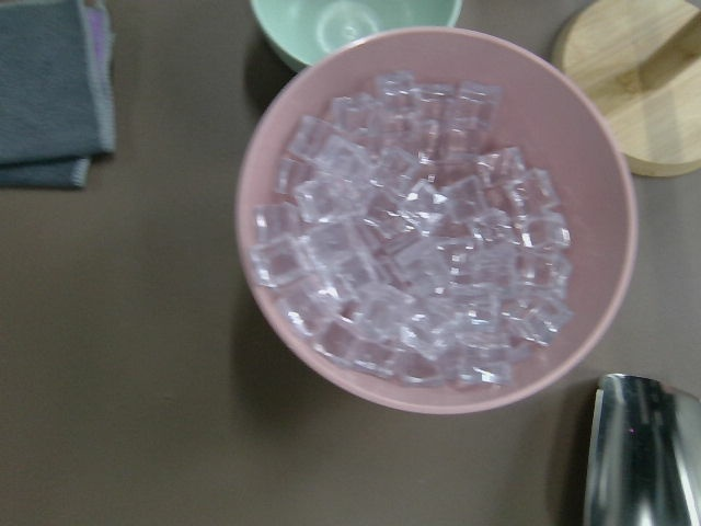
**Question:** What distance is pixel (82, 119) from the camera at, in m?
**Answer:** 0.343

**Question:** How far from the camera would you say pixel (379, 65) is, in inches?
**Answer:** 11.0

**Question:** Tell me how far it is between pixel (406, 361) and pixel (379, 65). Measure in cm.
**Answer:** 16.2

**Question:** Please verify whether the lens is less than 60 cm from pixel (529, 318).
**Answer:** yes

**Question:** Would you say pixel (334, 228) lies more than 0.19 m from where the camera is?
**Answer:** yes

